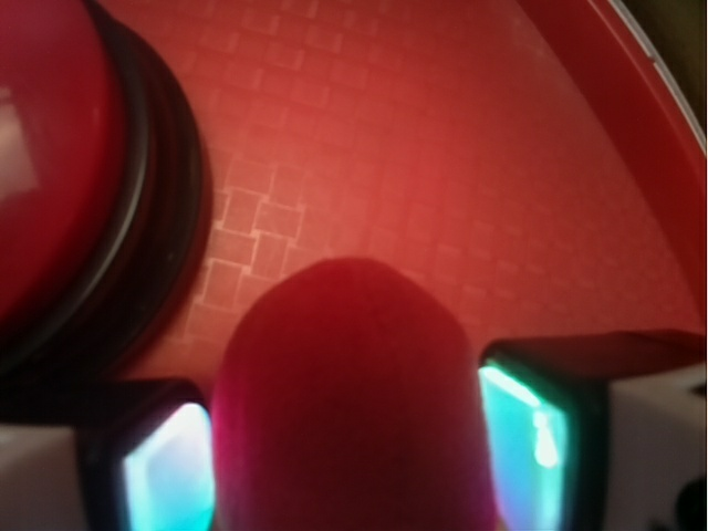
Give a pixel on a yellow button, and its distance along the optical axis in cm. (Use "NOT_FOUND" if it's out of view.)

NOT_FOUND

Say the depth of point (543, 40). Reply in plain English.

It's 10.4cm away.

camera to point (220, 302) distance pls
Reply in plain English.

I'd say 8.0cm.

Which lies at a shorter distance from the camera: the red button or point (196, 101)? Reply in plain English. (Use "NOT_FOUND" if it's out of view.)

The red button, I think.

